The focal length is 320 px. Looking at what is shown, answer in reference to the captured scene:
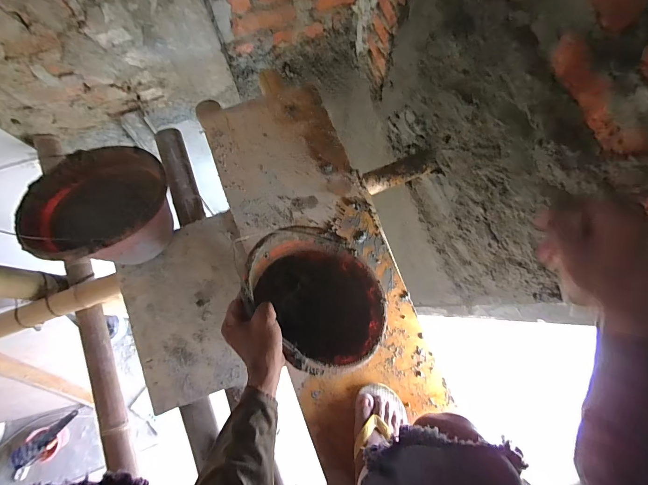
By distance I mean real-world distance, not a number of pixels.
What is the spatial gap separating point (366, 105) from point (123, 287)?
3.032 ft

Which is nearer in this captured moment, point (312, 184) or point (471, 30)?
point (471, 30)

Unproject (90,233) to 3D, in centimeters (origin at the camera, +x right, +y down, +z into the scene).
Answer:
(-46.1, -1.8, 62.6)

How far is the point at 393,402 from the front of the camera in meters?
0.628

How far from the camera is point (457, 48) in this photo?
578mm

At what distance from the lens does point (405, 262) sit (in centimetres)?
131.4

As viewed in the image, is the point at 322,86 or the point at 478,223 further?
the point at 322,86

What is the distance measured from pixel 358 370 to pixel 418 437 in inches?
14.81

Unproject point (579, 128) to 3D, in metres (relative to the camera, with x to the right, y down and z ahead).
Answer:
(0.349, -0.156, 0.434)

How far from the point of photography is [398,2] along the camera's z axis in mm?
728

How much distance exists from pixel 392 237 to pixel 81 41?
115.8cm

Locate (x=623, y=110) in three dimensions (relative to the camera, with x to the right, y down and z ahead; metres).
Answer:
(0.356, -0.157, 0.378)

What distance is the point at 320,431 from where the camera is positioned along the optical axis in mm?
638

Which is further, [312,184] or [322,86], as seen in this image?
[322,86]

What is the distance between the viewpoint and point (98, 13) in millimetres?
688

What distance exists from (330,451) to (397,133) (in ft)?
2.737

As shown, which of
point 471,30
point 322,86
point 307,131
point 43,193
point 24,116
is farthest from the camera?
point 322,86

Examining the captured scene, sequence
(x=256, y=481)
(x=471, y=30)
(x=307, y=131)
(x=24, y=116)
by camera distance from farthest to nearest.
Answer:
(x=24, y=116), (x=307, y=131), (x=471, y=30), (x=256, y=481)

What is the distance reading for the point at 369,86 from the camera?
1.036 meters

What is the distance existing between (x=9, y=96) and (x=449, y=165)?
1086 millimetres

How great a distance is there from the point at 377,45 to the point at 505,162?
0.539 meters

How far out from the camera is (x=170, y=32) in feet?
2.501

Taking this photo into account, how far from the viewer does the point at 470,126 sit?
2.046 feet
